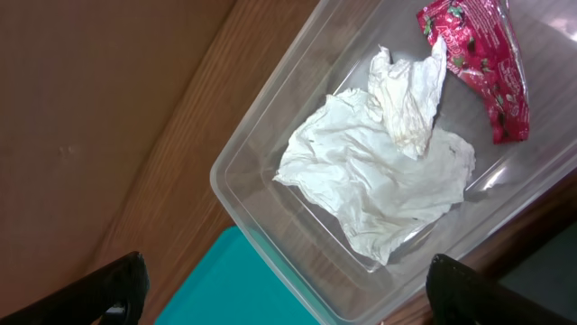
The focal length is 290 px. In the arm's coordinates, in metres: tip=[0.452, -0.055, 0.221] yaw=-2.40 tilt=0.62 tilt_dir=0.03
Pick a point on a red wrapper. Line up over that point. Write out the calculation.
Red wrapper: pixel (470, 22)
Where the gripper would land: (391, 191)
Gap right in the picture ≈ 0.061 m
Gap up in the picture ≈ 0.146 m
Picture right, in the arm's axes = (cos(yaw), sin(yaw)) = (cos(-2.40), sin(-2.40)) = (-0.737, -0.675)
Picture up, in the arm's axes = (-sin(yaw), cos(yaw)) = (0.675, -0.737)
Move = gap right × picture right + gap up × picture up = 0.061 × (-0.737, -0.675) + 0.146 × (0.675, -0.737) = (0.054, -0.149) m
Goal = tip + move = (0.452, -0.055) + (0.054, -0.149) = (0.506, -0.204) m
Distance to move = √(0.054² + (-0.149)²) = 0.158 m
Lined up to begin with (within 0.02 m)? 0.158 ≥ 0.02, so no
